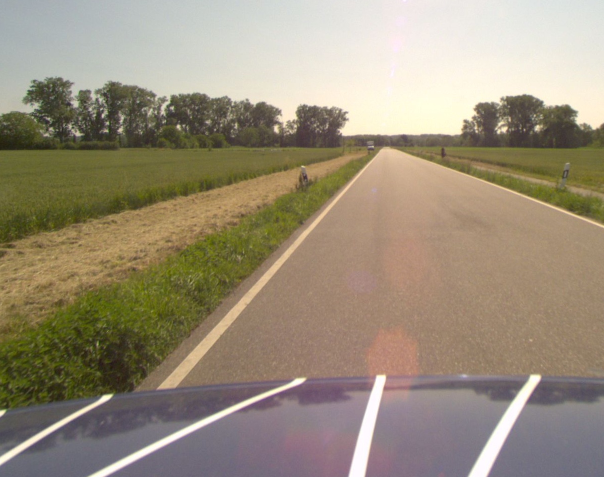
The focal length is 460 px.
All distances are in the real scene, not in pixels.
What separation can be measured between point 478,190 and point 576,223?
21.5 feet

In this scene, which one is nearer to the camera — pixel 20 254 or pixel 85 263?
pixel 85 263

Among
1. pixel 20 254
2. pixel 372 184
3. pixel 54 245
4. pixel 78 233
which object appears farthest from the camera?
pixel 372 184

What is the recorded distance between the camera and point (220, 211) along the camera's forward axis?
1520cm

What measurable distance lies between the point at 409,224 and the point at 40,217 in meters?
9.01

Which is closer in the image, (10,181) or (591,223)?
(591,223)

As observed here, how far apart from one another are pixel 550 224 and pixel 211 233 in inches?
284

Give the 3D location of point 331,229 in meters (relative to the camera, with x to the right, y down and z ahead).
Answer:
(0.66, -0.20, 9.20)

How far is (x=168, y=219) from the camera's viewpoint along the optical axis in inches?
561

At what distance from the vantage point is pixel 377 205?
1215 centimetres

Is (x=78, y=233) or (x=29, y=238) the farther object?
(x=78, y=233)

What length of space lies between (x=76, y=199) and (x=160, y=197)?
9.17 ft

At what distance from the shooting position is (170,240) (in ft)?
34.8

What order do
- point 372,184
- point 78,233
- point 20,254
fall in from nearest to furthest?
point 20,254 → point 78,233 → point 372,184

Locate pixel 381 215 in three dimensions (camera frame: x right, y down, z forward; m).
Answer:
(1.92, -0.53, 10.61)

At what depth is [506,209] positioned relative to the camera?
35.7 feet

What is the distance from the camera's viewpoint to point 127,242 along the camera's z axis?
10.9m

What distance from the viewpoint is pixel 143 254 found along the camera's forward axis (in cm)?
928

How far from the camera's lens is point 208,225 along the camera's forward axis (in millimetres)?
12356

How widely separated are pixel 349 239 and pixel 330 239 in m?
0.33

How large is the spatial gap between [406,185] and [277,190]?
610 cm

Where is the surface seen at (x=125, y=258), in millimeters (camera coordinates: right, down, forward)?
(-3091, 274, 9252)

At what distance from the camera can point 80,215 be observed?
13562 millimetres
